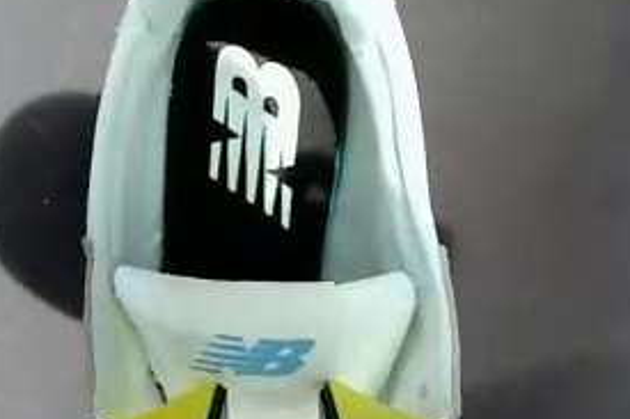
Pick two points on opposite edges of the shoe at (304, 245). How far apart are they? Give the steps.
Actual span ≈ 8.3 cm
Edge pixels: (91, 267), (435, 232)
Span in pixels = √((435 - 91)² + (267 - 232)²) = 346 px
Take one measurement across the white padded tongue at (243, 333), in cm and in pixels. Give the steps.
Actual span ≈ 6.1 cm
Edge pixels: (139, 331), (405, 338)
Span in pixels = √((405 - 139)² + (338 - 331)²) = 266 px
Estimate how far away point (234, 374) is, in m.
0.10
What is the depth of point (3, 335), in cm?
21.2
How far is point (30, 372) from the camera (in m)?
0.21
